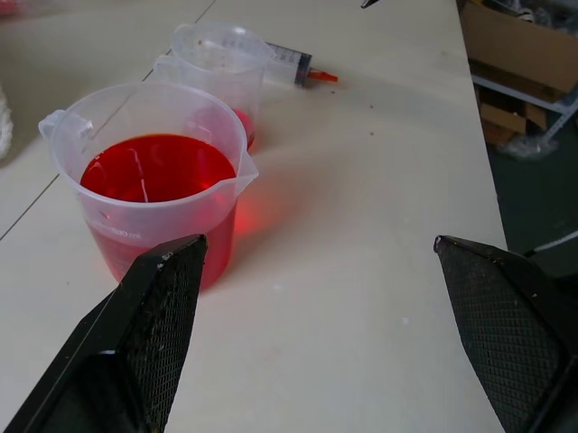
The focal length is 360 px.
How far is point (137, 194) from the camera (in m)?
0.23
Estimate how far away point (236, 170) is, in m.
0.22
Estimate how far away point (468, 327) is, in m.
0.09
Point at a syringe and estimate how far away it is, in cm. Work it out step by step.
Position in the image: (290, 67)
Endpoints: (296, 84), (305, 53)
Apparent size = sqrt((305 - 296)^2 + (84 - 53)^2) = 32 px
True size: about 3.4 cm
Distance = focal length * true size / apparent size = 360 * 3.4 / 32 = 38.2 cm
